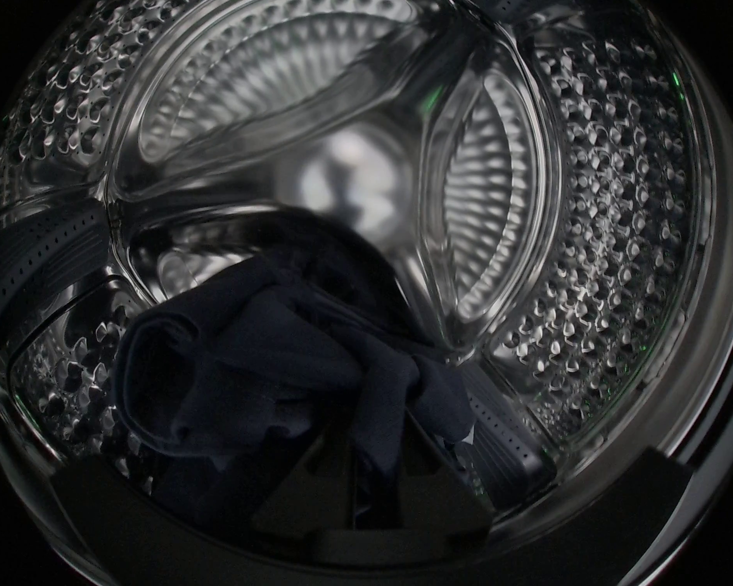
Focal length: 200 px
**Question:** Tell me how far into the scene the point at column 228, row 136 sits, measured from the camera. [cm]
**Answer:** 10.0cm, roughly.

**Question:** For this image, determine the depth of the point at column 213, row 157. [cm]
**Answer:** 10.4cm, roughly.

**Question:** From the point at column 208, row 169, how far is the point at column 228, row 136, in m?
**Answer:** Somewhere around 0.028m.

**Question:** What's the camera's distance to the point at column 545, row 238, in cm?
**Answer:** About 20.4cm from the camera.

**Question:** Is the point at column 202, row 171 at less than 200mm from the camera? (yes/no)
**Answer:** yes

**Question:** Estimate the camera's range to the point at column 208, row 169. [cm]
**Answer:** Approximately 10.8cm.

